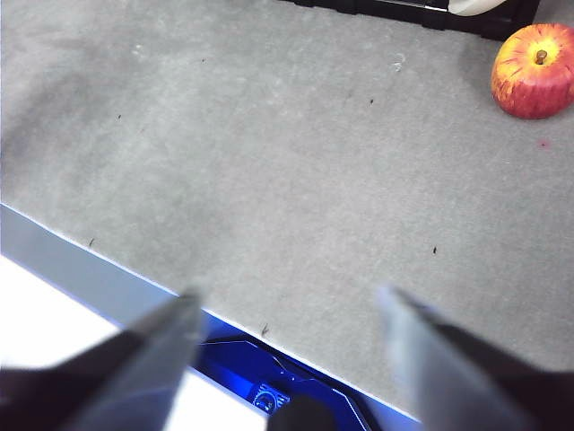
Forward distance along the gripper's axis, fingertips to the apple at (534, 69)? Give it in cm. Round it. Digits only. 24
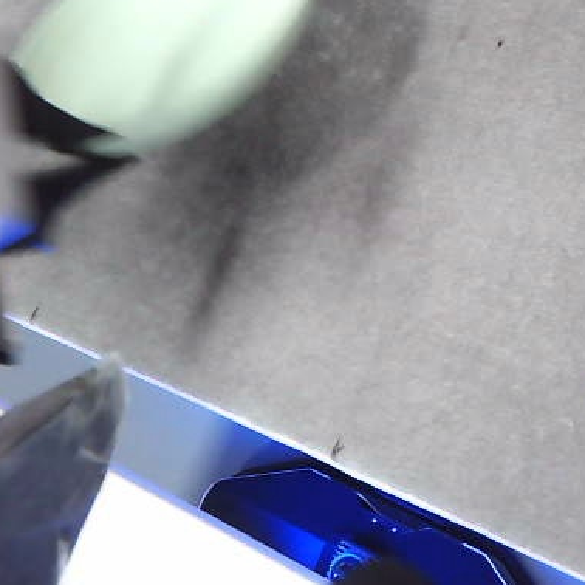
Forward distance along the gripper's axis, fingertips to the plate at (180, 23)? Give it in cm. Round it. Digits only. 35
